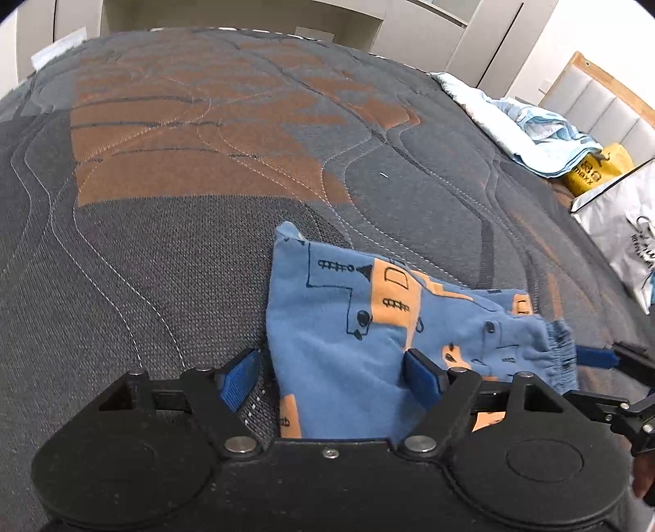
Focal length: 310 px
(1) Can you see the pants?
Solution: yes
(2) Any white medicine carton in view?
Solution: no
(3) Point to a crumpled light-blue blanket, then give the depth in inches.
Solution: (528, 131), 30.0 inches
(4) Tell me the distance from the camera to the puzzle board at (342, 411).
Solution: This photo doesn't show any puzzle board.
(5) Give a pixel on the mattress, and its distance along the optical axis in inches.
Solution: (164, 246), 7.3 inches
